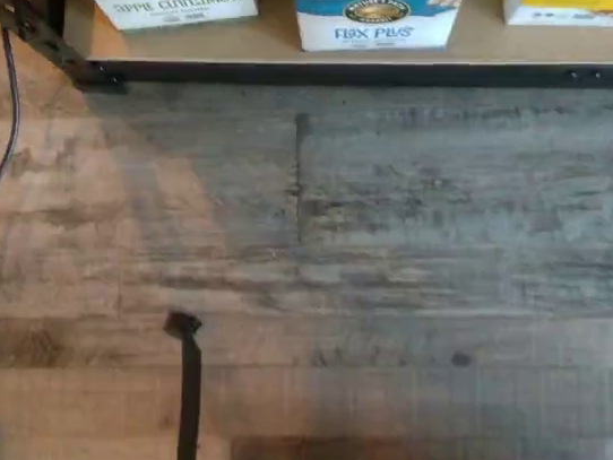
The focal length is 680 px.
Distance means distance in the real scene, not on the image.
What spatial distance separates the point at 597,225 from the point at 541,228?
0.173ft

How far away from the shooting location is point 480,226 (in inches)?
25.85

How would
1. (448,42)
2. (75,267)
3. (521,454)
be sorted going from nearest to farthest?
(448,42), (521,454), (75,267)

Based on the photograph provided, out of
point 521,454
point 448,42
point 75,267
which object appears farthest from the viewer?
point 75,267

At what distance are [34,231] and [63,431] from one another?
19.9 centimetres

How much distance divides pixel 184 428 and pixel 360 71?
37.8 centimetres

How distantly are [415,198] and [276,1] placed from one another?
223 millimetres

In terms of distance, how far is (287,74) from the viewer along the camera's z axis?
638 mm

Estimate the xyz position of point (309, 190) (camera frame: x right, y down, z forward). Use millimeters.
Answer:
(3, -39, 670)

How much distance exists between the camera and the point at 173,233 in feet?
2.218

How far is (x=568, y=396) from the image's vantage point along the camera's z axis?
2.095 ft

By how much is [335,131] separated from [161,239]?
20.2cm

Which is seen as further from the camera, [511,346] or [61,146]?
[61,146]

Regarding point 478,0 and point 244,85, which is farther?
point 244,85

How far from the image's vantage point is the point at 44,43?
565mm

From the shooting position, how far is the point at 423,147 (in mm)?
667

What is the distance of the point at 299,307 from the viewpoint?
0.662 m

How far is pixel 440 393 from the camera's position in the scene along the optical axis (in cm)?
64.7

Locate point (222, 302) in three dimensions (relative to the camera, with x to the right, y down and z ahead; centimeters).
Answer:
(-8.3, 7.1, 66.8)

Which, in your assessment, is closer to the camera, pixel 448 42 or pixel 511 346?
pixel 448 42

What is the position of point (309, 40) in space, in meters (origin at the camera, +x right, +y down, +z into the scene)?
(0.002, -0.158, 0.571)

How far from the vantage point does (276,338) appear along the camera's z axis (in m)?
0.661

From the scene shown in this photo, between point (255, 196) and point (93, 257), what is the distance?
0.562ft
